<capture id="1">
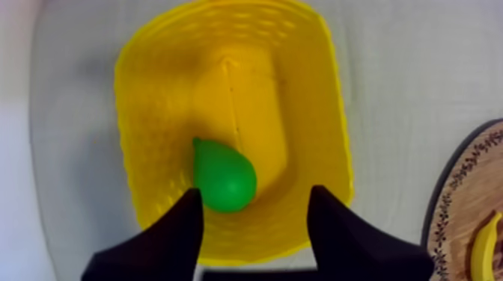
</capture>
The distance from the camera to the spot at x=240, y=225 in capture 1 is 30.4 centimetres.
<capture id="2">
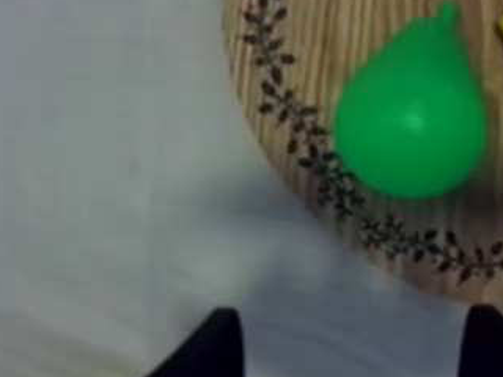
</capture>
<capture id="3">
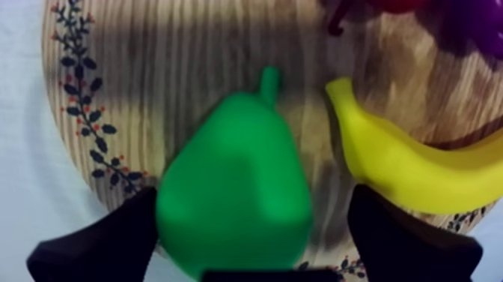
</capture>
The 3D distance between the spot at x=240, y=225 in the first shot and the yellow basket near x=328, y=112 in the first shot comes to 15.2 centimetres.
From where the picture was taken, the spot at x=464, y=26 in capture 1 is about 32.7 centimetres away.
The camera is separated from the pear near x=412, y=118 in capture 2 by 24.3 centimetres.
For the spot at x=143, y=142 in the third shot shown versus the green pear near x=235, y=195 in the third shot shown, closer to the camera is the green pear near x=235, y=195 in the third shot shown.
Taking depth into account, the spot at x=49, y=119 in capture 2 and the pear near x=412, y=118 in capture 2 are 23.4 centimetres apart.
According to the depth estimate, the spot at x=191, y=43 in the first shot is 28.6 centimetres from the camera.
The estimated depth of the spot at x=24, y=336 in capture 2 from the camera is 41.5 centimetres.
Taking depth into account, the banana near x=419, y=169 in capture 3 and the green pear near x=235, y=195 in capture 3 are 9.2 centimetres apart.
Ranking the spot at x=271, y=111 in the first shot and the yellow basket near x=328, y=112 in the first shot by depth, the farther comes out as the spot at x=271, y=111 in the first shot.
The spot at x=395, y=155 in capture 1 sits 34.1 centimetres from the camera.
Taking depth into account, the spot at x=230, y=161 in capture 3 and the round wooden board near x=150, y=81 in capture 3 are 6.3 centimetres apart.
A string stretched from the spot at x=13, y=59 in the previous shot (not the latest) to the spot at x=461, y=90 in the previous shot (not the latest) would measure 28.1 centimetres.
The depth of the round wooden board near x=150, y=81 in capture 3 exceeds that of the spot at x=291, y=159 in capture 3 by 2.4 centimetres.
